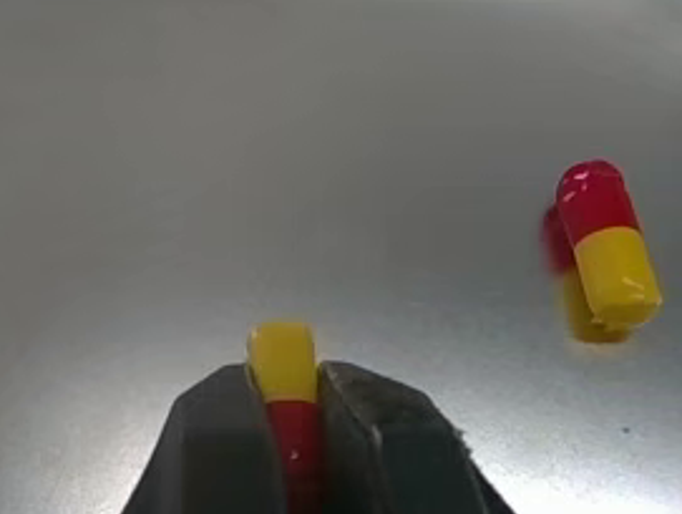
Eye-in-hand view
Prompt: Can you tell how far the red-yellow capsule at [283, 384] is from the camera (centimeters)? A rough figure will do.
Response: It's about 10 centimeters away.

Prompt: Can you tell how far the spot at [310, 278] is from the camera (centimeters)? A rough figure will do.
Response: It's about 12 centimeters away.

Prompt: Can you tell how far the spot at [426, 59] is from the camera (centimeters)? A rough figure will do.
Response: It's about 14 centimeters away.

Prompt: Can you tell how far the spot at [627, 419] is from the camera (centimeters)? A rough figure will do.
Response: It's about 11 centimeters away.

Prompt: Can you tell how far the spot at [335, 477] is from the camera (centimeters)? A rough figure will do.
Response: It's about 9 centimeters away.

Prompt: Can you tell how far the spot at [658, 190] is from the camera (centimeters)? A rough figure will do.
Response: It's about 13 centimeters away.

